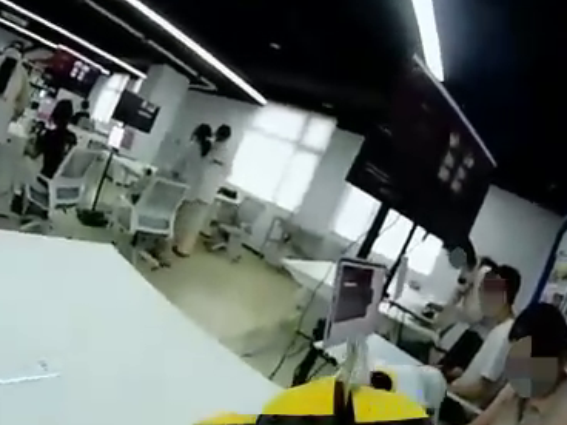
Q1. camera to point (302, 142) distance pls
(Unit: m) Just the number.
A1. 5.355

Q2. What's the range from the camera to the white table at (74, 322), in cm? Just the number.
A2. 58.1

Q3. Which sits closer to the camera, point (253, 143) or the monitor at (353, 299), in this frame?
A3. monitor at (353, 299)

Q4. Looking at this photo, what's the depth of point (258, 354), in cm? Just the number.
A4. 230.1

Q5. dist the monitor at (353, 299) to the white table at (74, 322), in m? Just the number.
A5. 0.727

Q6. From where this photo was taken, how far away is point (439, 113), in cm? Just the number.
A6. 73.5

